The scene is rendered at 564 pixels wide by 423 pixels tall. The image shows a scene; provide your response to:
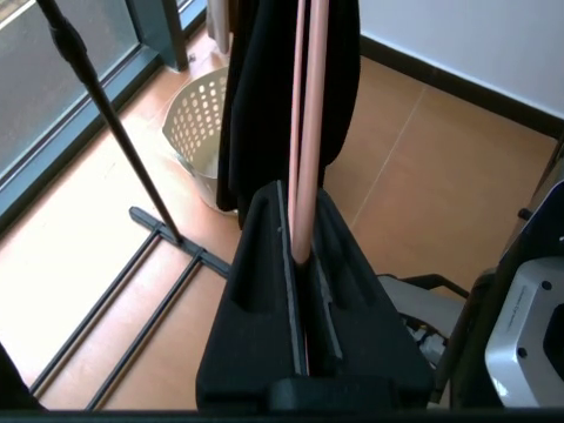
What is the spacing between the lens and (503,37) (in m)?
1.268

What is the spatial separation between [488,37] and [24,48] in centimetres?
144.6

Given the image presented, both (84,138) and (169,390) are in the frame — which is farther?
(84,138)

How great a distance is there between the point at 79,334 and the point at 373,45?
1.448 metres

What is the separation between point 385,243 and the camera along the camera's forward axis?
1230 mm

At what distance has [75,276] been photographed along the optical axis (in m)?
1.131

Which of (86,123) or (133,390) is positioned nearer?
(133,390)

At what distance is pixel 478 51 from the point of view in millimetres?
1346

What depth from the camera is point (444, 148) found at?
1398mm

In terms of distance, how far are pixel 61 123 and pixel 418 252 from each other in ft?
4.178

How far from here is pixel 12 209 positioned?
46.29 inches

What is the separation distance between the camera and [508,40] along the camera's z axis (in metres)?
1.270

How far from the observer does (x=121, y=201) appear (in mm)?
1240

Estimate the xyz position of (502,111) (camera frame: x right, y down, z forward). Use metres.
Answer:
(0.820, -0.375, 1.458)

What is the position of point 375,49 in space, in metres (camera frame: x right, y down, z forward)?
(0.367, -0.638, 1.525)

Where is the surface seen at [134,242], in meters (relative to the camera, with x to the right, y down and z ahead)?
(-0.467, 0.099, 1.185)

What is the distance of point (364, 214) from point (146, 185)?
71.5cm

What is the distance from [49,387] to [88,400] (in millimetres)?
117

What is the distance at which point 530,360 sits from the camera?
10.27 inches

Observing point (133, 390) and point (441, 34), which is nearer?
point (133, 390)

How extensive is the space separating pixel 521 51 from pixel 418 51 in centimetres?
33.1
